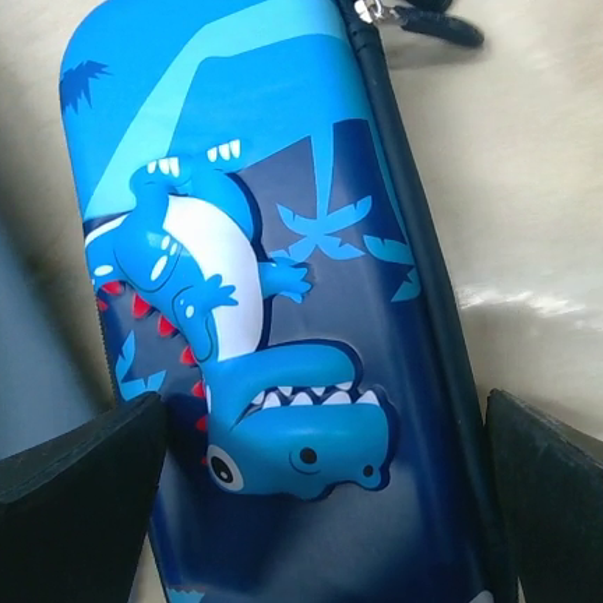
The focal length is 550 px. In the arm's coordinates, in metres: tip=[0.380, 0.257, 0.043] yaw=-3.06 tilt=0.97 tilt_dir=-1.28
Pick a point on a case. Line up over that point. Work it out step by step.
Case: pixel (275, 316)
Where the gripper would land: (322, 404)
Error right in the picture ≈ -0.007 m
Error up in the picture ≈ 0.023 m
Picture right, in the arm's axes = (cos(yaw), sin(yaw)) = (cos(-3.06), sin(-3.06)) = (-0.997, -0.082)
Picture up, in the arm's axes = (-sin(yaw), cos(yaw)) = (0.082, -0.997)
Move = error right × picture right + error up × picture up = -0.007 × (-0.997, -0.082) + 0.023 × (0.082, -0.997) = (0.009, -0.022) m
Target = tip + move = (0.380, 0.257) + (0.009, -0.022) = (0.389, 0.235) m
Length of the move = √(0.009² + (-0.022)²) = 0.024 m
Lined up already (within 0.02 m)? 0.024 ≥ 0.02, so no
